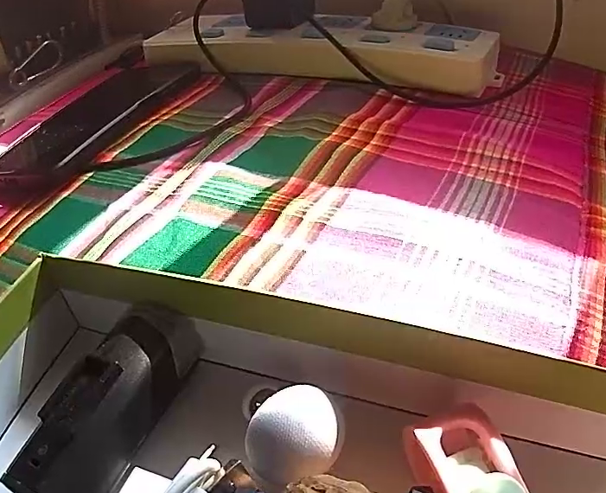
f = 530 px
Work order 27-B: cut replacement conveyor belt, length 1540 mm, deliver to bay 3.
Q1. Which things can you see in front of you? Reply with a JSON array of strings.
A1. ["power strip", "black cable", "dark flat device", "plaid cloth", "open box with a green rim", "black object", "white ball", "white cable", "pink object"]

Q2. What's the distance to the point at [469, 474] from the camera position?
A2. 104 millimeters

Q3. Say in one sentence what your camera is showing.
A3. An open box with a green rim holds a white ball and other small items, next to a colourful plaid cloth with a power strip on it.

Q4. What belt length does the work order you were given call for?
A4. The work order calls for a belt length of 1540 mm.

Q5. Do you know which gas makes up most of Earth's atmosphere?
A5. Nitrogen

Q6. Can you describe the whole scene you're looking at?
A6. A bright plaid cloth in pink, green and orange covers the surface, with a power strip at the back and a dark flat device to the left. In front is an open box with a green rim, holding a black object, a white ball, a white cable and a pink object. Strong light falls across part of the cloth.

